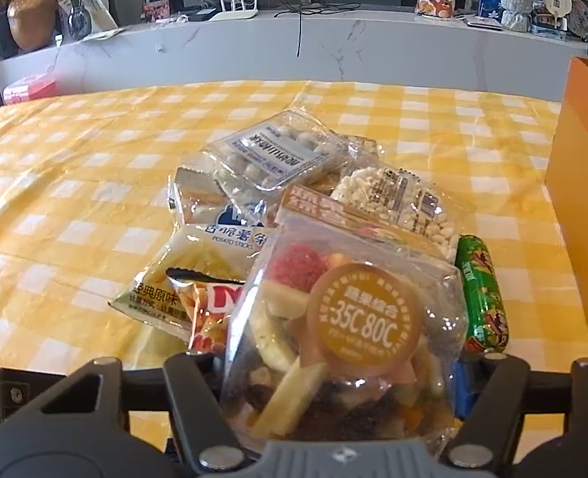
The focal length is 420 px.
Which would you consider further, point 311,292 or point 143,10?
point 143,10

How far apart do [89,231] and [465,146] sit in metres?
0.340

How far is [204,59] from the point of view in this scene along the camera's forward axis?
1.708 m

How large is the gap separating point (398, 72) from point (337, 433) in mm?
1661

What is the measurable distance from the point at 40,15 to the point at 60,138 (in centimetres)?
205.7

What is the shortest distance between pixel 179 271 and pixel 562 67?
67.66 inches

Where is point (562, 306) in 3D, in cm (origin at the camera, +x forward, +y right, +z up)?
(21.3, 15.8, -4.1)

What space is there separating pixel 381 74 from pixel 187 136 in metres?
1.345

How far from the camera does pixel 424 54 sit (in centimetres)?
147.6

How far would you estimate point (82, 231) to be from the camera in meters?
0.312

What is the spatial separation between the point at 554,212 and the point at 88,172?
1.401 ft

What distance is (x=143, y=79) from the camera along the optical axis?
1829mm

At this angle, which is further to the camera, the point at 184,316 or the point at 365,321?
the point at 184,316

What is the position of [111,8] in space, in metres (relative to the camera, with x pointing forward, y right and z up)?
(1.917, -1.042, 1.237)

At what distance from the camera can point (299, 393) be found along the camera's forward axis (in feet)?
0.314

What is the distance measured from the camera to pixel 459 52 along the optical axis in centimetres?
143.1

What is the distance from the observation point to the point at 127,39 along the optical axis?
5.649 feet

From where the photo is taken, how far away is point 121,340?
22.4cm

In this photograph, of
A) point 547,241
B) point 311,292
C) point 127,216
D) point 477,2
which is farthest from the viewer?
point 477,2

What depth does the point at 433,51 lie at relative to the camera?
1460mm

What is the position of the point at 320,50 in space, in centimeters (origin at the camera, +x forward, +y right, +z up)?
(157.0, 9.1, 75.1)

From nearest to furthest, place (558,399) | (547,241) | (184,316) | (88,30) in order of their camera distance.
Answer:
(558,399) → (184,316) → (547,241) → (88,30)

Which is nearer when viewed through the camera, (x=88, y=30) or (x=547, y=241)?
(x=547, y=241)
